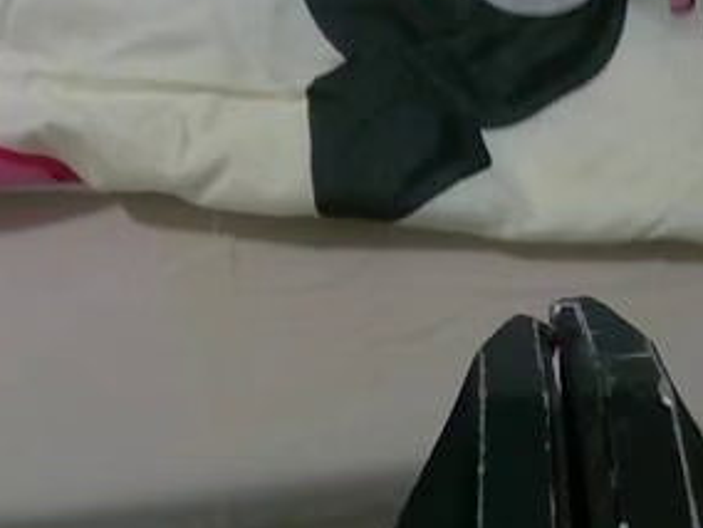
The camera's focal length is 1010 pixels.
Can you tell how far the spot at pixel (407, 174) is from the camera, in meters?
roughly 0.365 m
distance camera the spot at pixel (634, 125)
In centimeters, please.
roughly 35.9 cm
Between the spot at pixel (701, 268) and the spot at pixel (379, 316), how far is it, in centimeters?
roughly 11.9 cm
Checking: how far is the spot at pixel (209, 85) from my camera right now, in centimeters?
roughly 38.3 cm
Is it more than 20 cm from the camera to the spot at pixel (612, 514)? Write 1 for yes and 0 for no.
0
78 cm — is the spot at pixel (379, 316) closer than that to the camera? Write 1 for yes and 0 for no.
1
